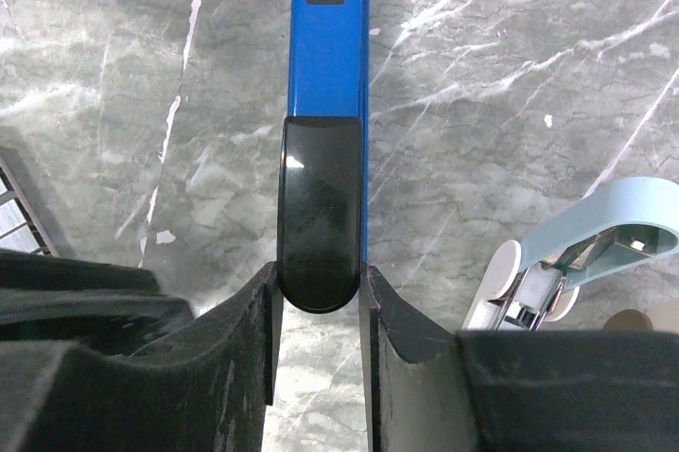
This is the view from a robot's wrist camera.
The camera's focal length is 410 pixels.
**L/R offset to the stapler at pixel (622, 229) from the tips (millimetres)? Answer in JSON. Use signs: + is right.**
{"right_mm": 87}

